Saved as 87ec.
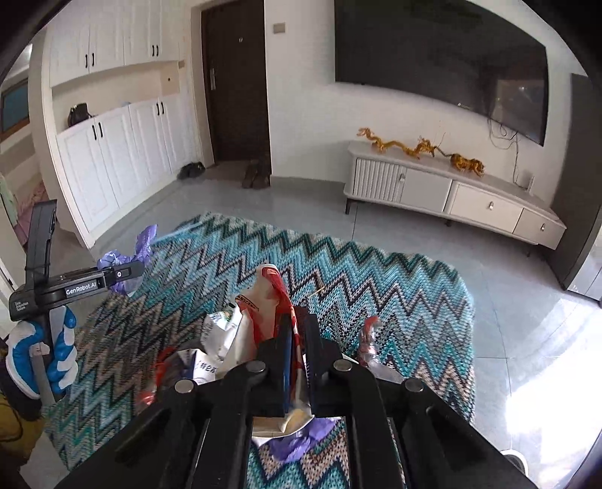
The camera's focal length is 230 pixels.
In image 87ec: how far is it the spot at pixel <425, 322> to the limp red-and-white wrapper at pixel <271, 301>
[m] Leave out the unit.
0.25
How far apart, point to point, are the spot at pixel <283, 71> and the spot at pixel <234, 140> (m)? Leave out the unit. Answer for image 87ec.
1.17
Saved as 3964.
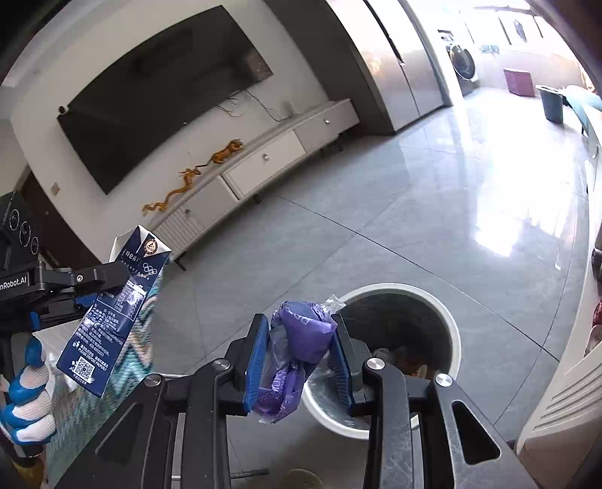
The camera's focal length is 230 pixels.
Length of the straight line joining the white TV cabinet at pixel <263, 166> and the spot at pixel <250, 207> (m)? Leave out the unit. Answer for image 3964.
0.35
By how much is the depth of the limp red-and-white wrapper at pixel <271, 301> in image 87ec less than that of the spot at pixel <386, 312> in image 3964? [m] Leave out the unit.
0.26
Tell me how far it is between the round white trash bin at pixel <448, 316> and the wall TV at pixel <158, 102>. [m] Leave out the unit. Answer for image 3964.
1.91
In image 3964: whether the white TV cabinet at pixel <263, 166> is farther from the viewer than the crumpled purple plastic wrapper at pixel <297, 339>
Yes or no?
Yes
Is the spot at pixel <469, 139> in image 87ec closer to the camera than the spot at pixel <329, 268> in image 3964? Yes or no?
No
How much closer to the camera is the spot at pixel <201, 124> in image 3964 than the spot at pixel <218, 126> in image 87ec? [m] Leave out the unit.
0.71
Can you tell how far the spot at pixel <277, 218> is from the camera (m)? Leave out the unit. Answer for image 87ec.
1.40
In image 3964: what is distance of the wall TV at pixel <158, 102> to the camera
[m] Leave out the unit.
1.13
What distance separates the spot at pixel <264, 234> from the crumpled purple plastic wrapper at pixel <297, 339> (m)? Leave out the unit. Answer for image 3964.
1.22
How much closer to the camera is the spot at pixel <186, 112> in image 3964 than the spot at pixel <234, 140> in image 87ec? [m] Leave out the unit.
0.90
